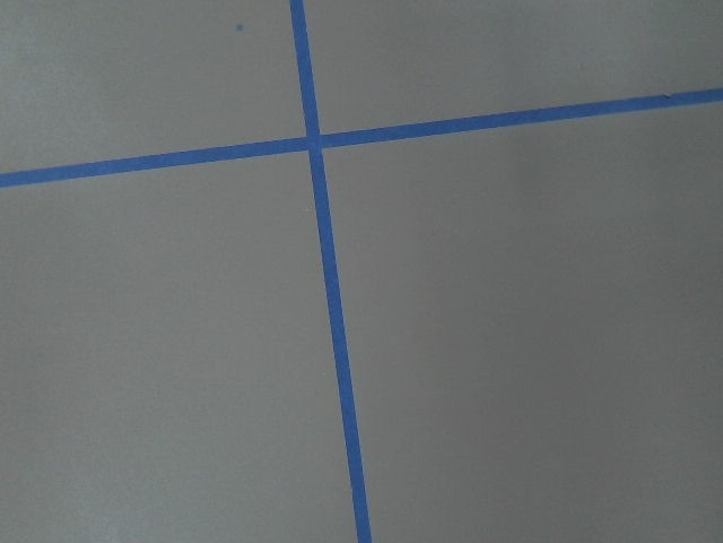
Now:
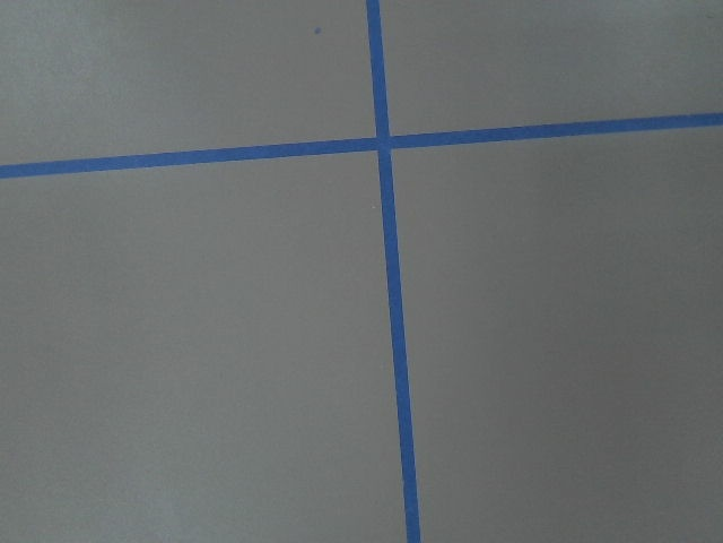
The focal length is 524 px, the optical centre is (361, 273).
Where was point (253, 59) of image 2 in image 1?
[173, 60]
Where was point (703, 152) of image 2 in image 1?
[640, 137]
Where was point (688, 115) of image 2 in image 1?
[624, 100]
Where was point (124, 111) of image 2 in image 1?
[40, 120]
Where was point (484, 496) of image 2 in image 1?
[434, 498]
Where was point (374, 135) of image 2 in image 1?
[304, 134]
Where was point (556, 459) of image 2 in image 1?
[505, 457]
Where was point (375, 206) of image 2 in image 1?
[309, 208]
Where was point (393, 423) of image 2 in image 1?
[339, 430]
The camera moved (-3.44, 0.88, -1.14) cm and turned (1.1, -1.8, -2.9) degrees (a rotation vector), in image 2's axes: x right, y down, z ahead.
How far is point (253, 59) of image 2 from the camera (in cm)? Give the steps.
In image 1: (173, 60)
Lens distortion: small
Corrected for the turn = (173, 60) rotated by (-1.1, 1.8, 2.9) degrees = (203, 65)
Parallax in x = 203 - 253 = -50 px
Pixels from centre = 203 - 361 = -158 px
Depth = (focal length × move right - pixels from centre × move ahead) / parallax = (524 × (-3.44) - (-158) × (-1.14)) / (-50) = (-1802.56 - 180.12) / (-50) = -1982.68 / (-50) = 39.7 cm
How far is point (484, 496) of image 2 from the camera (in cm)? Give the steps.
In image 1: (434, 498)
Lens distortion: small
Corrected for the turn = (434, 498) rotated by (-1.1, 1.8, 2.9) degrees = (440, 515)
Parallax in x = 440 - 484 = -44 px
Pixels from centre = 440 - 361 = 79 px
Depth = (focal length × move right - pixels from centre × move ahead) / parallax = (524 × (-3.44) - 79 × (-1.14)) / (-44) = (-1802.56 - (-90.06)) / (-44) = -1712.5 / (-44) = 38.9 cm
